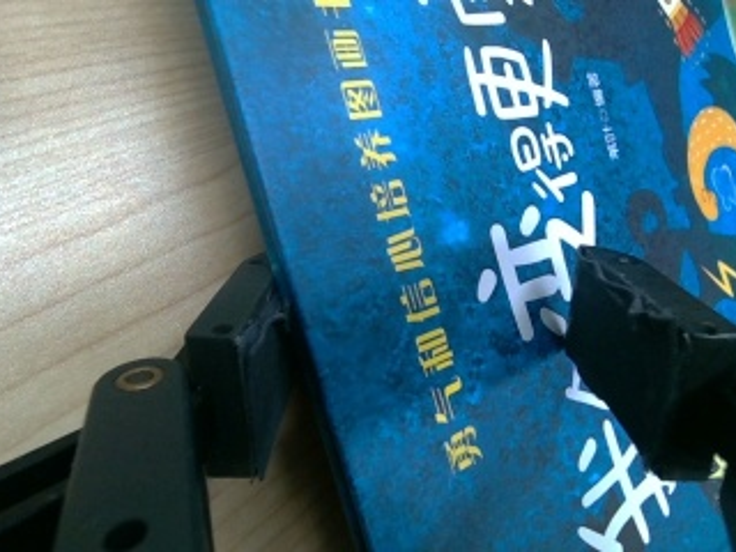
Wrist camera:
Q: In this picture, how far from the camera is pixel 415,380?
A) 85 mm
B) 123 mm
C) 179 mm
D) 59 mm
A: A)
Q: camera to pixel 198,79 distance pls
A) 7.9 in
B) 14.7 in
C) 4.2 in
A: C)
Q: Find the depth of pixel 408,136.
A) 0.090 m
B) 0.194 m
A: A)
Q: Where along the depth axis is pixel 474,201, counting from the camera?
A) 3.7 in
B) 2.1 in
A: A)
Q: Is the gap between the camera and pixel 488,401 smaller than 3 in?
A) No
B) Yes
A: A)
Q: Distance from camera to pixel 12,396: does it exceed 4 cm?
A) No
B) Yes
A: B)
